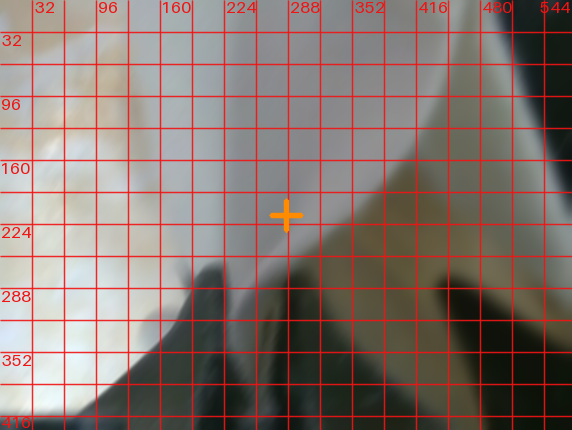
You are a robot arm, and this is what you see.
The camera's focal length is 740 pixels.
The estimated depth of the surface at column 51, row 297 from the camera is 14 inches.
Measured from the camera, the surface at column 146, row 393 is 3 inches away.
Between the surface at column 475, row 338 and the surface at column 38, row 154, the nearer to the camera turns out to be the surface at column 475, row 338.
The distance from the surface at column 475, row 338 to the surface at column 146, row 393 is 7 inches.
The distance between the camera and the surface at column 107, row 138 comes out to 13 inches.
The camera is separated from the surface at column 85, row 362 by 14 inches.
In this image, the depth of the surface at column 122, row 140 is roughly 13 inches.
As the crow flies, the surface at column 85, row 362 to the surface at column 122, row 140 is 5 inches.
